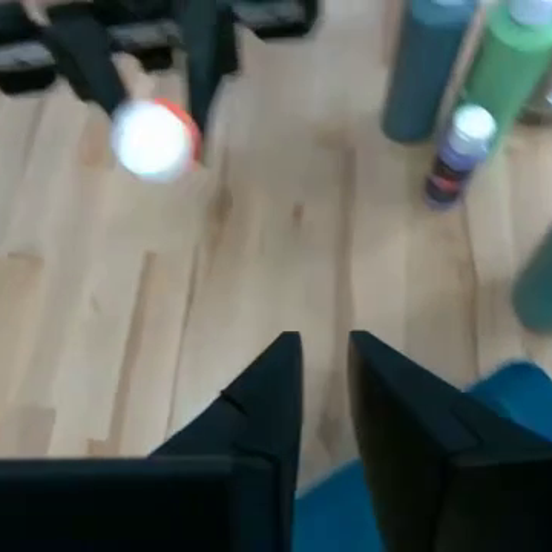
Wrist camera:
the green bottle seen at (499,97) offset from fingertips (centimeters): right: 14.3; up: 4.8; forward: 28.6
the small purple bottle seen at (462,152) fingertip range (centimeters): 28.7
